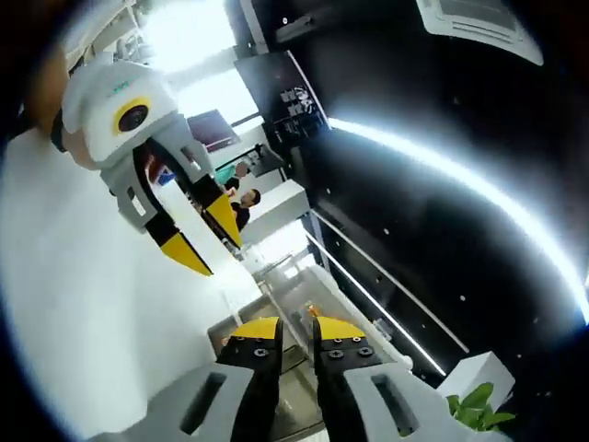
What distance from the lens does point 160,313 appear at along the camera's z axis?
195mm

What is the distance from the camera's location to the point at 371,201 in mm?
2947

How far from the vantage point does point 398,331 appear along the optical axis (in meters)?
3.703

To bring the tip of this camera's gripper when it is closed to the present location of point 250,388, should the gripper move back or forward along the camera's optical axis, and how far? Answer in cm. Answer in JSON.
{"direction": "back", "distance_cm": 8.3}

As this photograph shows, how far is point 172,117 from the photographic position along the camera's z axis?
11.0cm

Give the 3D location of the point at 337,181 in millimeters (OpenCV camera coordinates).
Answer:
(730, -853, 3471)

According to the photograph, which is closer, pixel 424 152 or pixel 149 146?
pixel 149 146

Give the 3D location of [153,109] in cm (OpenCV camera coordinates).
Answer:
(-9.3, -7.7, 8.1)

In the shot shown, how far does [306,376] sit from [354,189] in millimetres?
3233

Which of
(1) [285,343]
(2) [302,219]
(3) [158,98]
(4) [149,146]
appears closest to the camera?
(3) [158,98]

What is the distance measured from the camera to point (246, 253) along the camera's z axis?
3554mm

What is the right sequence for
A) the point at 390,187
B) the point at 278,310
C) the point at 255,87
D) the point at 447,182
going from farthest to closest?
the point at 390,187, the point at 447,182, the point at 255,87, the point at 278,310

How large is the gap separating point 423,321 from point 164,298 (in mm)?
4104

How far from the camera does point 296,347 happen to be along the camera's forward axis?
224mm

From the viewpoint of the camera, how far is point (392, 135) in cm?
166.6

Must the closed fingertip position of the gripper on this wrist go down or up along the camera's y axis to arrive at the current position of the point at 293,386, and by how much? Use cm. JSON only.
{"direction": "down", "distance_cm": 14.7}

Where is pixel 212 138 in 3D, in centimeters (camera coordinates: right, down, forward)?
(-42.7, -44.7, 83.0)

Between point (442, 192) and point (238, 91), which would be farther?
point (238, 91)

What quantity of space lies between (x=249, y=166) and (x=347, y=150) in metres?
1.666

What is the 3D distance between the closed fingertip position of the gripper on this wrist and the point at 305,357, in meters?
0.141

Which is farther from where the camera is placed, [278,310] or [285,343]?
[278,310]

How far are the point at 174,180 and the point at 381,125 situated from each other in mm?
2311

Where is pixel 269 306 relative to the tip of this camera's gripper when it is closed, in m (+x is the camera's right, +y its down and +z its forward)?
(-0.055, 0.063, 0.149)

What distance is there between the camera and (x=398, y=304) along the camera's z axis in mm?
3420

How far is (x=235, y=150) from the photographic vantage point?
150.37 inches

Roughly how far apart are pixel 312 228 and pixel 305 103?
460.1cm

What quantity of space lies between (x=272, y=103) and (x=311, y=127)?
0.251 metres
